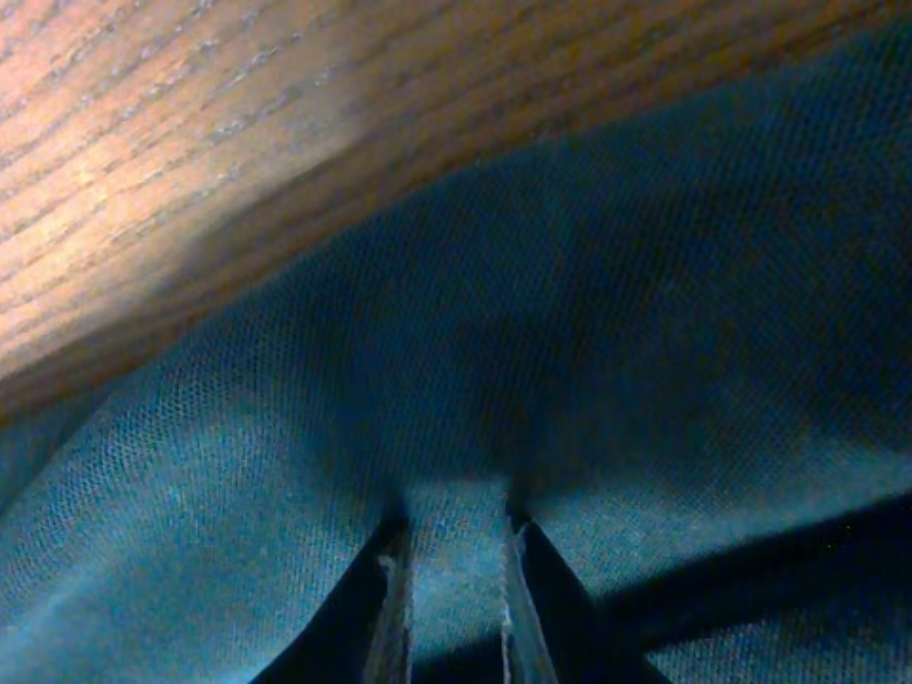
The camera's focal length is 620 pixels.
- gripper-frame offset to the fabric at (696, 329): 35 millimetres to the right, then 35 millimetres up, then 10 millimetres forward
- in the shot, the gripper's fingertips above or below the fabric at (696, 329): below
